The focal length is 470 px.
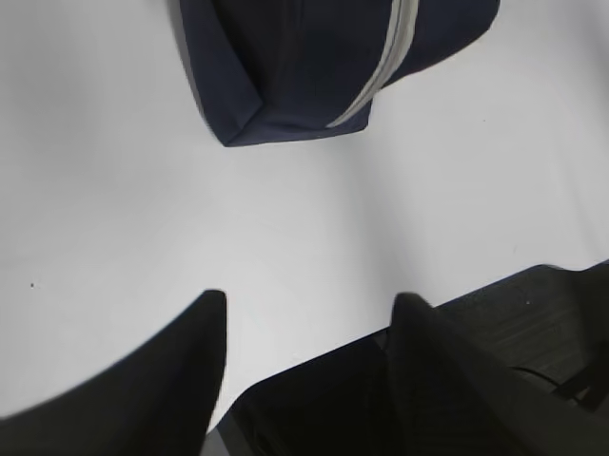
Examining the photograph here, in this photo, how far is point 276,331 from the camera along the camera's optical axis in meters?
0.40

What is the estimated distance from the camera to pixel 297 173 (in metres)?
0.42

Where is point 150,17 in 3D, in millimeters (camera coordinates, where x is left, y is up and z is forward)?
(129, 163, 395)

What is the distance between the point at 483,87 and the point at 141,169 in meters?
0.34

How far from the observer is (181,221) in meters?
0.39

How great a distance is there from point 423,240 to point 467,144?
10.6 cm

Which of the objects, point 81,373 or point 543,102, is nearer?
point 81,373

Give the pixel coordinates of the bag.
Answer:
[314, 57]

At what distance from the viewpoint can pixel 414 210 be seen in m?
0.44

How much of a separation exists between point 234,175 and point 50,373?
0.685 ft

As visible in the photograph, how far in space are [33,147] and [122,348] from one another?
6.75 inches

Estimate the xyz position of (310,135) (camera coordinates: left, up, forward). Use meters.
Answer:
(-0.005, 0.066, 0.400)

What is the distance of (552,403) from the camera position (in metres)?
0.07

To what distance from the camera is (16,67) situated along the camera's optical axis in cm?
36.8

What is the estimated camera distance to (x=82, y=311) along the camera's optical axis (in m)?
0.37

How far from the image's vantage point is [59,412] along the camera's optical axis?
64 mm
